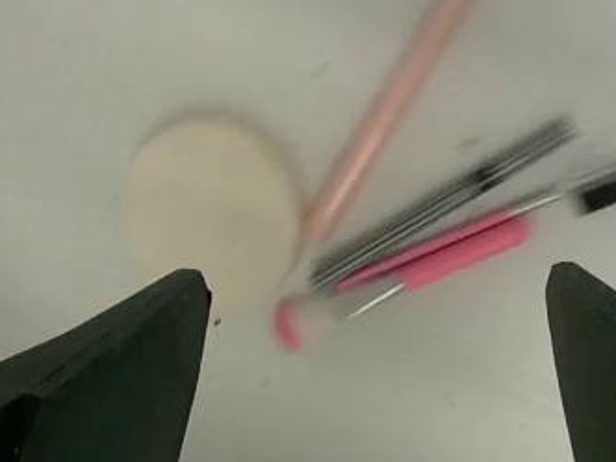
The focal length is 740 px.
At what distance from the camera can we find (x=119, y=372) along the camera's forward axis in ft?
0.360

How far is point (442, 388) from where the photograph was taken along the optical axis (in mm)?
319

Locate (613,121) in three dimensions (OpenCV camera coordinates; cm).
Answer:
(11.7, -4.2, 26.9)

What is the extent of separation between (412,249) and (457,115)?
59mm

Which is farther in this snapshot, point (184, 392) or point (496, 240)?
point (496, 240)

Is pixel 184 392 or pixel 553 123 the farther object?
pixel 553 123

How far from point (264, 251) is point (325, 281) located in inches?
1.26

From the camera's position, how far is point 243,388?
1.167 feet

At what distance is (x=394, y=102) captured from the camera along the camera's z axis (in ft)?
0.979

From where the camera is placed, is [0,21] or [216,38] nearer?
[216,38]

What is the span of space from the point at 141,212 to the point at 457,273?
0.150m

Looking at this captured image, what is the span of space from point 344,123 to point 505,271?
9.2 cm

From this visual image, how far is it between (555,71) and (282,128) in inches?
4.62

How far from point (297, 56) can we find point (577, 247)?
5.53 inches

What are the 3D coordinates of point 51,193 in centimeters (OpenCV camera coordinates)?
(-12.3, -1.9, 37.1)

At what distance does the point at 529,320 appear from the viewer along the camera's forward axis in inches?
11.75

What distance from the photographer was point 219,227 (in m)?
0.341

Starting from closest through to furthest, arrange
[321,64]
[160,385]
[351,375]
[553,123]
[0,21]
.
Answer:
[160,385] < [553,123] < [321,64] < [351,375] < [0,21]

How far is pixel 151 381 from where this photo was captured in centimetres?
12.2

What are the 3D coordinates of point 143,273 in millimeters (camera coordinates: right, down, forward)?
(-77, 20, 362)

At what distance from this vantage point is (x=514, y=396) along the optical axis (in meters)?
0.308

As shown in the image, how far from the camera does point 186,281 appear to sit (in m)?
0.142

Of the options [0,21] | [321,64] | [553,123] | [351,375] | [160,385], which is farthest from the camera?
[0,21]
